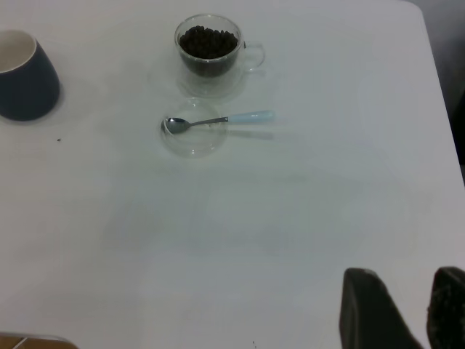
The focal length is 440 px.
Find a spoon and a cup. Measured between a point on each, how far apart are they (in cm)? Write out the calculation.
Spoon: pixel (176, 125), depth: about 58.2 cm
Cup: pixel (30, 83), depth: about 53.8 cm
Offset in the image plane: about 17.7 cm
Depth offset = 58.2 - 53.8 = 4.4 cm
Distance = sqrt(offset in the image plane^2 + depth offset^2) = sqrt(17.7^2 + 4.4^2) = 18.2 cm
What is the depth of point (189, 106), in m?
0.604
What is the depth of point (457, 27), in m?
0.832
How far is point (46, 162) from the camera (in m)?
0.552
